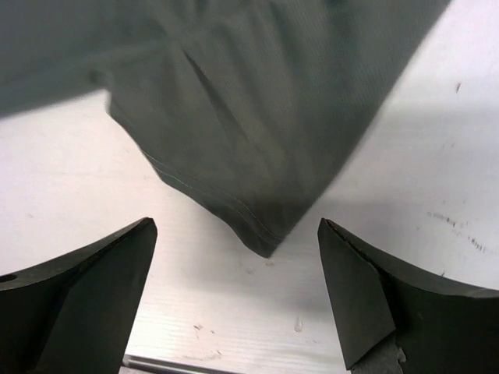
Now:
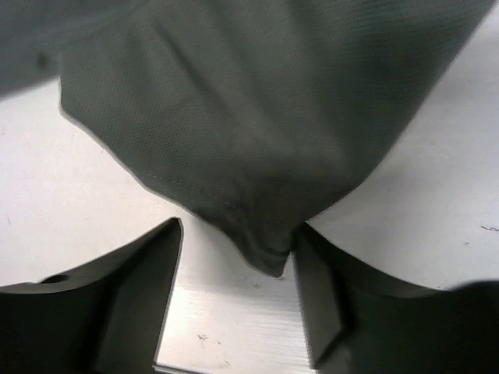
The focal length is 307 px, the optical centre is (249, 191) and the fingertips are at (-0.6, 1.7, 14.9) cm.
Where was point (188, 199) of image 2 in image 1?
[198, 190]
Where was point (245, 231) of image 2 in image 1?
[246, 217]
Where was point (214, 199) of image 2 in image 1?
[219, 192]
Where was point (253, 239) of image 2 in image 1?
[253, 223]
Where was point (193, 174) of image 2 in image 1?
[204, 170]
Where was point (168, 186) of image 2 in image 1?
[183, 178]
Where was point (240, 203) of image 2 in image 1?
[242, 197]
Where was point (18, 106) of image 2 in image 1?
[62, 113]
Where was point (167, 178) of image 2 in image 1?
[183, 170]
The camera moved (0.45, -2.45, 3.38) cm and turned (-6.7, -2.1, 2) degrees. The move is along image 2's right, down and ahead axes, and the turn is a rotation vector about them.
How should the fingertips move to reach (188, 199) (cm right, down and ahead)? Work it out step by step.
In image 1: (198, 190)
Lens distortion: small
With the camera's turn undone = (198, 190) rotated by (6.7, 2.1, -2) degrees = (209, 156)
Parallax in y = 156 − 199 = -43 px
Pixels from centre = 156 − 191 = -35 px
Depth = (focal length × move down − pixels from centre × move ahead) ÷ parallax = (307 × (-2.45) − (-35) × 3.38) ÷ (-43) = (-752.15 − (-118.3)) ÷ (-43) = -633.85 ÷ (-43) = 14.7 cm
Right of the camera = (x − centre x) × depth ÷ focal length = (188 − 249) × 14.7 ÷ 307 = -2.9 cm
Down from the camera = (y − centre y) × depth ÷ focal length = (199 − 191) × 14.7 ÷ 307 = 0.4 cm
Offset = (right, down, depth) − fingertips = (-2.9, 0.4, 14.7) − (-0.6, 1.7, 14.9) = (-2.3, -1.3, -0.2) cm
Would closing now pinch that exact spot? maybe
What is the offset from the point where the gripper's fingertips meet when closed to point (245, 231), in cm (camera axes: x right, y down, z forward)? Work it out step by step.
In image 1: (246, 217)
Lens distortion: small
With the camera's turn undone = (246, 217) rotated by (6.7, 2.1, -2) degrees = (258, 181)
Parallax in y = 181 − 231 = -50 px
Pixels from centre = 181 − 191 = -10 px
Depth = (focal length × move down − pixels from centre × move ahead) ÷ parallax = (307 × (-2.45) − (-10) × 3.38) ÷ (-50) = (-752.15 − (-33.8)) ÷ (-50) = -718.35 ÷ (-50) = 14.4 cm
Right of the camera = (x − centre x) × depth ÷ focal length = (245 − 249) × 14.4 ÷ 307 = -0.2 cm
Down from the camera = (y − centre y) × depth ÷ focal length = (231 − 191) × 14.4 ÷ 307 = 1.9 cm
Offset = (right, down, depth) − fingertips = (-0.2, 1.9, 14.4) − (-0.6, 1.7, 14.9) = (0.4, 0.2, -0.5) cm
Would closing now pinch that exact spot? yes
